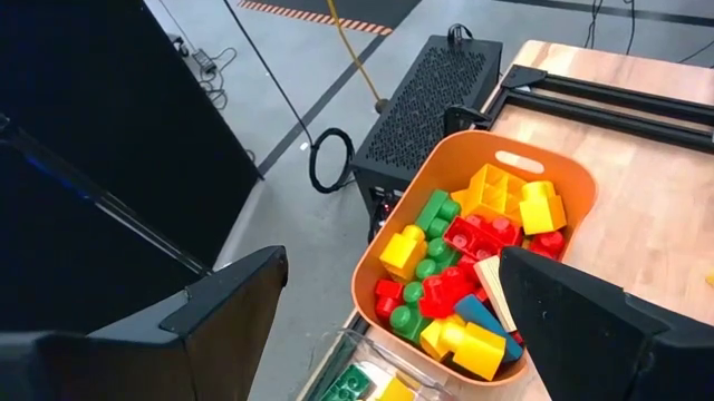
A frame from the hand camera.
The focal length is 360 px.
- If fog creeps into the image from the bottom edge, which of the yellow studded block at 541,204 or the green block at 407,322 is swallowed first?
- the green block
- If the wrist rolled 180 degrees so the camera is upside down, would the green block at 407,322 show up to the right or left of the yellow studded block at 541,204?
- right
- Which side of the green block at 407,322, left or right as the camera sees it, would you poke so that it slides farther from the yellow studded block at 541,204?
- right
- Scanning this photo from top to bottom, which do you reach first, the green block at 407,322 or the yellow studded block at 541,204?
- the yellow studded block
